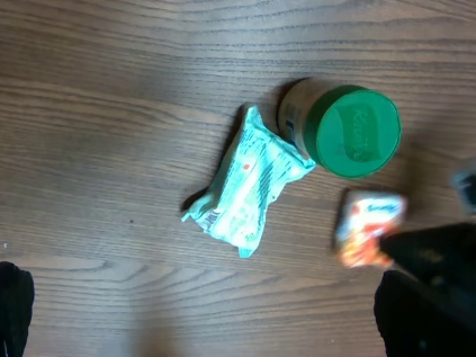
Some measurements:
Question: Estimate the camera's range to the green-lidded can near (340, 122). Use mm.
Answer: The estimated depth of the green-lidded can near (340, 122) from the camera is 254 millimetres.

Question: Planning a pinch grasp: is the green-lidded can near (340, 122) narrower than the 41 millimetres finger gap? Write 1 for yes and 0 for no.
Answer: 0

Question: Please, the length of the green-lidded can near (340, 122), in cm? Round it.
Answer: The true length of the green-lidded can near (340, 122), not its pixel size, is 9 centimetres.

